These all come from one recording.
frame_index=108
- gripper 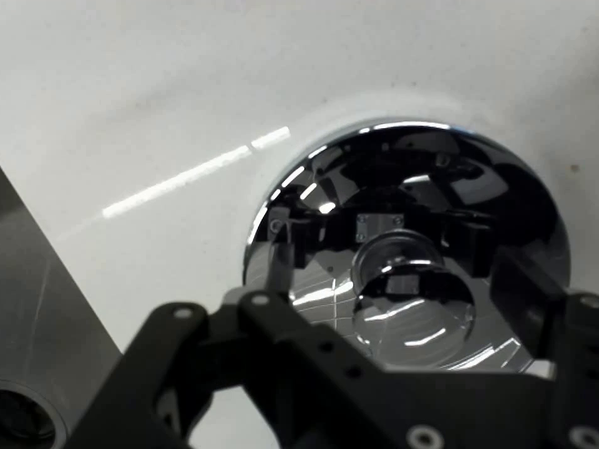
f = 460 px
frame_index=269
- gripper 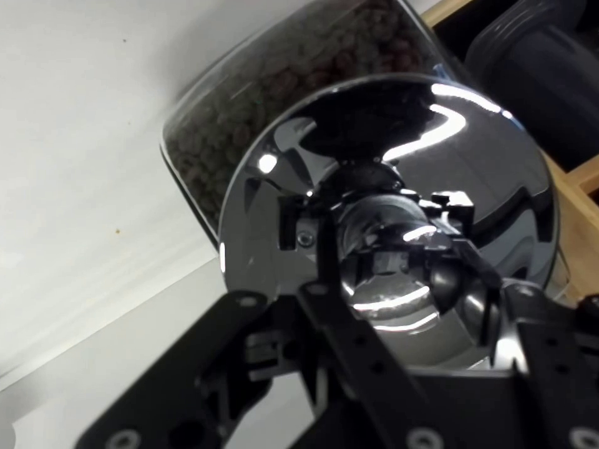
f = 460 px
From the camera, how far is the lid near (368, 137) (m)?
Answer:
0.169 metres
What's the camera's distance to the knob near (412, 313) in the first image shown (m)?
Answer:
0.175 metres
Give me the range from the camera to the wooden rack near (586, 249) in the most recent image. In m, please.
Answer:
0.238 metres
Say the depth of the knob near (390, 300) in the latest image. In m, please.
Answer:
0.166 metres
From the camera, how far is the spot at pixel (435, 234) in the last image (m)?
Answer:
0.154 metres
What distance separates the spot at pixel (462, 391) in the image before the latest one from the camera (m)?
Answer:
0.089 metres
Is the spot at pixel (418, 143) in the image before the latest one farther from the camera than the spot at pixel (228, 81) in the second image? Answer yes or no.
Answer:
no
